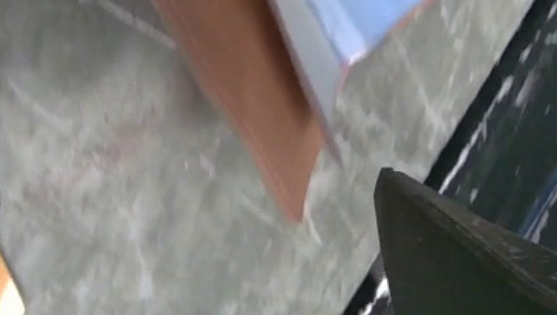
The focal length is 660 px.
What's the camera depth reading for point (144, 220)?

Approximately 9.5 inches.

Depth to point (545, 133), please.

Approximately 12.8 inches.

nearer the camera? point (416, 205) or point (476, 84)

Point (416, 205).

what is distance of point (97, 116) to the camera

Approximately 8.7 inches.

What is the distance between the camera and point (476, 164)?

Approximately 12.2 inches.

what is distance between point (124, 38) and point (476, 84)

Approximately 6.3 inches.

Check: point (124, 38) nearer than 4 inches to camera?

No.

